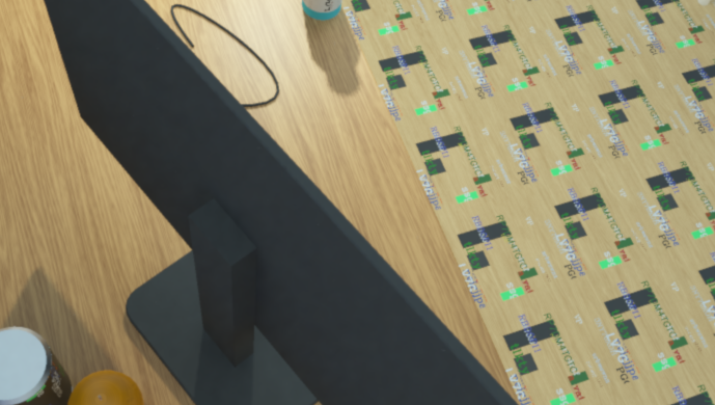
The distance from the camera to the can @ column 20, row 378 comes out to 75.1 centimetres.
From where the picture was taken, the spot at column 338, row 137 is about 104.0 centimetres away.
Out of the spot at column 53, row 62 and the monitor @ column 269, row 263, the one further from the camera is the spot at column 53, row 62.
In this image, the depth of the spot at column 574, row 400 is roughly 169.6 centimetres.
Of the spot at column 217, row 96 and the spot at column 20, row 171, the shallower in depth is the spot at column 217, row 96.
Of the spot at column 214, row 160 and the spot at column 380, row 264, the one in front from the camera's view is the spot at column 380, row 264.
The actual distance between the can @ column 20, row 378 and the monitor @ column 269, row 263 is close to 27.7 centimetres.
